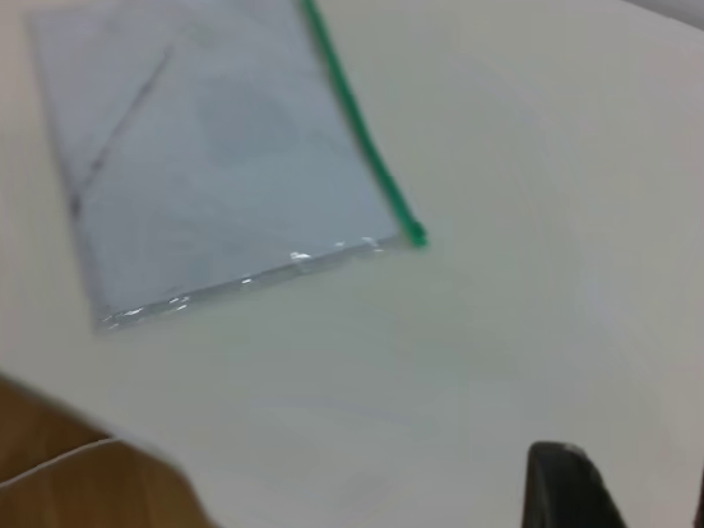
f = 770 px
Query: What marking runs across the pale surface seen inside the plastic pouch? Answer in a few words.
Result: A dark diagonal line
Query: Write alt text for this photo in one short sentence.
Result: A clear plastic pouch with a green strip lies on a white table.
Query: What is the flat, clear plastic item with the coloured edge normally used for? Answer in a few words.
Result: Holding papers or small items
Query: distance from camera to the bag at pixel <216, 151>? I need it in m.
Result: 0.599 meters
